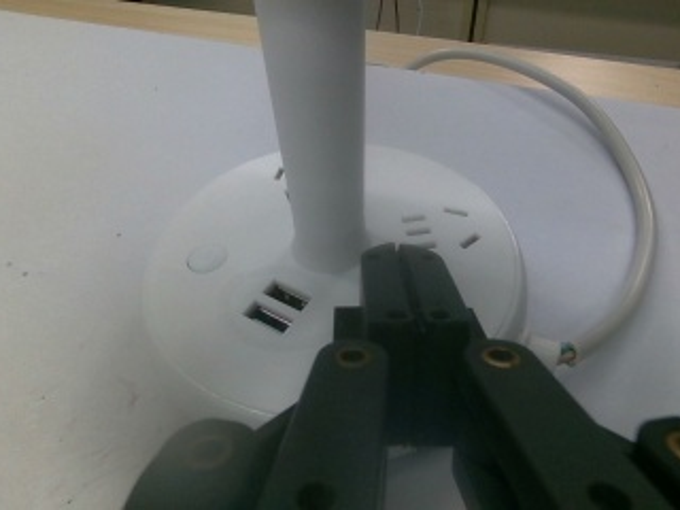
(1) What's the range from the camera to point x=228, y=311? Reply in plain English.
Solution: Measured from the camera, point x=228, y=311 is 5.0 inches away.
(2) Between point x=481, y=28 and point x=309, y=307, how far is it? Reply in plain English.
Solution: The real-world distance between point x=309, y=307 and point x=481, y=28 is approximately 54.9 inches.
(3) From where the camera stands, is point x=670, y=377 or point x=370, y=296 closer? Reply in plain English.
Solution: Out of point x=670, y=377 and point x=370, y=296, closest to the camera is point x=370, y=296.
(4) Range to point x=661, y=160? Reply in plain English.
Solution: Point x=661, y=160 has a depth from the camera of 8.2 inches.
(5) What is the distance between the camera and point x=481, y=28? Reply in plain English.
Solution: Point x=481, y=28 is at a depth of 50.7 inches.
